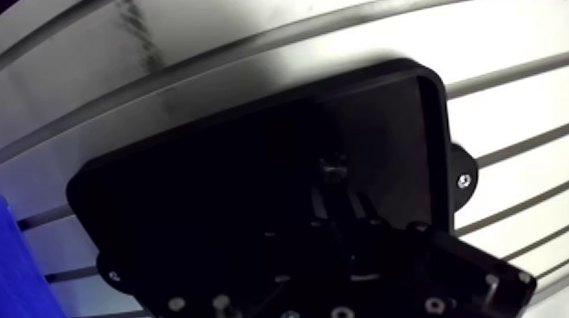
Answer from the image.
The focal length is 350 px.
1. For the log: distance between the spot at [29, 81] and the shallow black plastic tray at pixel [203, 199] in millimetres? Format: JSON
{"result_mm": 119}
2. Let me know the depth of the shallow black plastic tray at pixel [203, 199]. [millimetres] Format: JSON
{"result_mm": 180}
3. Relative to the camera, is the spot at [190, 37] nearer than the spot at [542, 277]? Format: JSON
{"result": true}
4. Estimate, in the real 3D scene, the distance from the spot at [112, 140] to the spot at [282, 22]. [millimetres] Format: JSON
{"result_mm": 105}
5. depth check: the spot at [529, 171] vs the spot at [29, 81], which is farther
Format: JSON
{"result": "spot at [529, 171]"}
